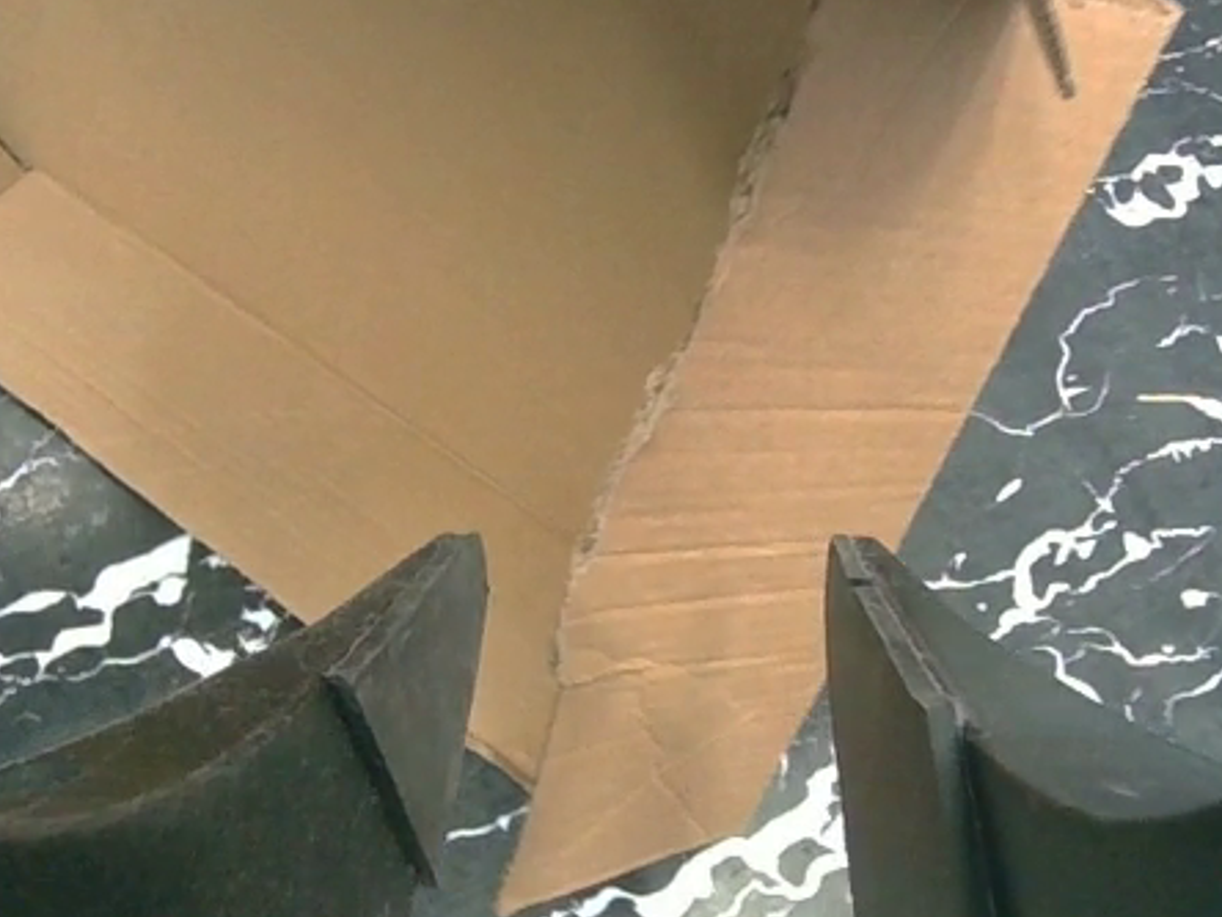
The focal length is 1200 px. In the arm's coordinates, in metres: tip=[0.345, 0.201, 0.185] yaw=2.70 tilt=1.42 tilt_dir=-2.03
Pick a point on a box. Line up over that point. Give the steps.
Box: pixel (315, 42)
Spot straight below the gripper: (625, 704)
Error right in the image: about -0.080 m
Error up in the image: about 0.169 m
Image right, in the arm's axes = (cos(yaw), sin(yaw)) = (cos(2.70), sin(2.70)) = (-0.904, 0.427)
Image up, in the arm's axes = (-sin(yaw), cos(yaw)) = (-0.427, -0.904)
Move = error right * image right + error up * image up = -0.080 * (-0.904, 0.427) + 0.169 * (-0.427, -0.904) = (0.000, -0.187) m
Goal = tip + move = (0.345, 0.201) + (0.000, -0.187) = (0.345, 0.014) m
Length of the move = sqrt(0.000^2 + (-0.187)^2) = 0.187 m
Lined up before the move (within 0.02 m)? 0.187 >= 0.02, so no
